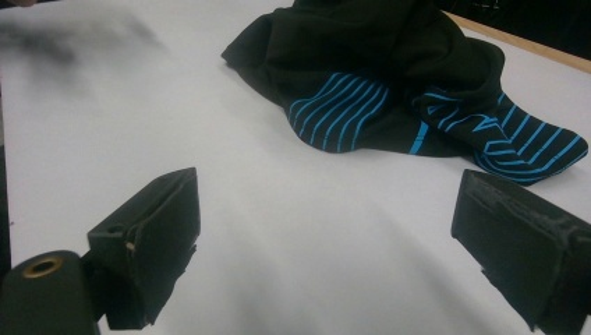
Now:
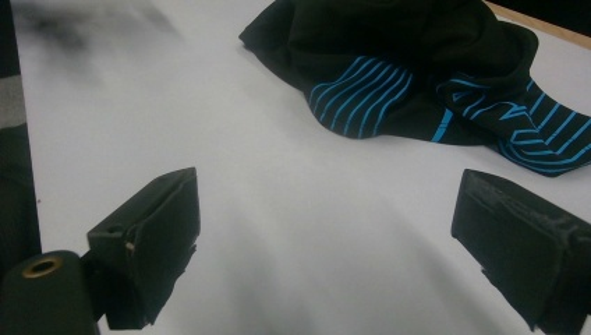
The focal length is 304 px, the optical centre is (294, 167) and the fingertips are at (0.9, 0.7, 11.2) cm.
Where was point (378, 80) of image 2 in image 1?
[354, 95]
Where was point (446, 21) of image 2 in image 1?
[417, 38]
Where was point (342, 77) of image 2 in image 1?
[319, 93]
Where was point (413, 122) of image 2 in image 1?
[390, 135]
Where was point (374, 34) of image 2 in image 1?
[348, 51]
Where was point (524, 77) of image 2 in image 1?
[495, 90]
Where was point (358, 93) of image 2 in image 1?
[336, 108]
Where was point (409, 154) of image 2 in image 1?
[388, 166]
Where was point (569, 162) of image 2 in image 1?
[541, 171]
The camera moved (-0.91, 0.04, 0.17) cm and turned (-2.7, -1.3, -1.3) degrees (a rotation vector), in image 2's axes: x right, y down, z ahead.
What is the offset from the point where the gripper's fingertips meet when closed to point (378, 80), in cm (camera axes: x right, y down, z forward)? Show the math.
Match in image 1: (354, 95)
Lens distortion: small
With the camera's turn undone = (354, 95) rotated by (2.7, 1.3, 1.3) degrees = (364, 81)
Shift in x = 364 - 378 = -14 px
Pixels from centre = 364 - 294 = 70 px
Depth = (focal length * move right - pixels from centre * move ahead) / shift = (304 * (-0.91) - 70 * 0.17) / (-14) = (-276.64 - 11.9) / (-14) = -288.54 / (-14) = 20.6 cm
Right of the camera = (x - centre x) * depth / focal length = (378 - 294) * 20.6 / 304 = 5.7 cm
Down from the camera = (y - centre y) * depth / focal length = (80 - 167) * 20.6 / 304 = -5.9 cm
From the fingertips = (right, down, depth) - fingertips = (5.7, -5.9, 20.6) - (0.9, 0.7, 11.2) = (4.8, -6.6, 9.4) cm
Would the fingertips close on that exact spot? no
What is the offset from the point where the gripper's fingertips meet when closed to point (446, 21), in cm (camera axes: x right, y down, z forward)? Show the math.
Match in image 1: (417, 38)
Lens distortion: small
With the camera's turn undone = (417, 38) rotated by (2.7, 1.3, 1.3) degrees = (431, 22)
Shift in x = 431 - 446 = -15 px
Pixels from centre = 431 - 294 = 137 px
Depth = (focal length * move right - pixels from centre * move ahead) / shift = (304 * (-0.91) - 137 * 0.17) / (-15) = (-276.64 - 23.29) / (-15) = -299.93 / (-15) = 20.0 cm
Right of the camera = (x - centre x) * depth / focal length = (446 - 294) * 20.0 / 304 = 10.0 cm
Down from the camera = (y - centre y) * depth / focal length = (21 - 167) * 20.0 / 304 = -9.6 cm
From the fingertips = (right, down, depth) - fingertips = (10.0, -9.6, 20.0) - (0.9, 0.7, 11.2) = (9.1, -10.3, 8.8) cm
Would the fingertips close on that exact spot? no
